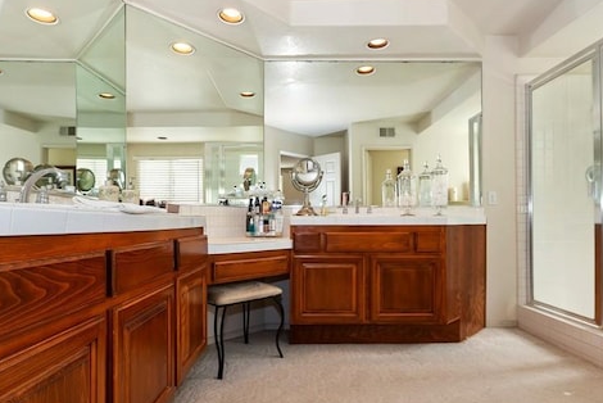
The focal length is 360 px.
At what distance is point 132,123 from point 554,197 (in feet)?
9.92

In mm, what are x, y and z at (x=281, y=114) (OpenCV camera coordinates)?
(-154, -659, 2758)

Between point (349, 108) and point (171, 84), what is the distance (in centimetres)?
135

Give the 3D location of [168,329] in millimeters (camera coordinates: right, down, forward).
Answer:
(-505, 485, 1353)

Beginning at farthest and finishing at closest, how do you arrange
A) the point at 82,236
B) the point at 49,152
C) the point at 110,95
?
the point at 110,95
the point at 49,152
the point at 82,236

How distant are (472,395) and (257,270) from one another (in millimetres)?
1232

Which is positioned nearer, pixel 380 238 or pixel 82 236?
pixel 82 236

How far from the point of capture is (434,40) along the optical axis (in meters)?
2.53

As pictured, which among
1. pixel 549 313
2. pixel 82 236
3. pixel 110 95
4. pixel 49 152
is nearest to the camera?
pixel 82 236

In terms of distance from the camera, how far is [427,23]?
7.58ft

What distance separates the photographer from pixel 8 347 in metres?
0.61

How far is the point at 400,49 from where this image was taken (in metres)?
2.66

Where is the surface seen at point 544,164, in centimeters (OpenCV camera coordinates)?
(185, -28, 277)

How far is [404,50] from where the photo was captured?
2680 millimetres

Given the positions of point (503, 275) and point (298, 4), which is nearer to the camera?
point (298, 4)

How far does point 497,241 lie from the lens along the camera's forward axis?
2.75 metres

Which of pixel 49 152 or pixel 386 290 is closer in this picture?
pixel 49 152

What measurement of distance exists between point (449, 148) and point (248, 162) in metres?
1.58

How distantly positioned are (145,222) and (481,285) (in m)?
2.40

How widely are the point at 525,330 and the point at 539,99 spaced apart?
5.66 ft

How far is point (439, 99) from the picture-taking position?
288 cm

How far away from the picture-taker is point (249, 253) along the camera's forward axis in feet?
6.71

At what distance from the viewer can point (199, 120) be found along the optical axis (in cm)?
242
